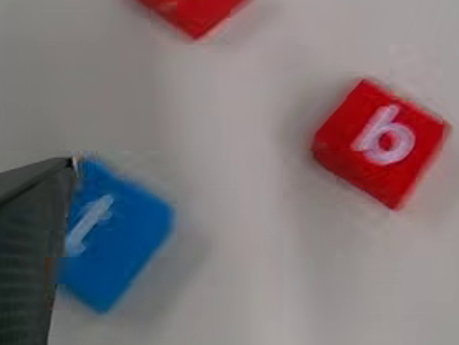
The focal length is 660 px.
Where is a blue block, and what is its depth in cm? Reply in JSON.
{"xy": [120, 223], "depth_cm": 16.5}
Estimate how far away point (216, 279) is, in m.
0.165
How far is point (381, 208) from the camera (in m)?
0.181
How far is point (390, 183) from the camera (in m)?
0.180
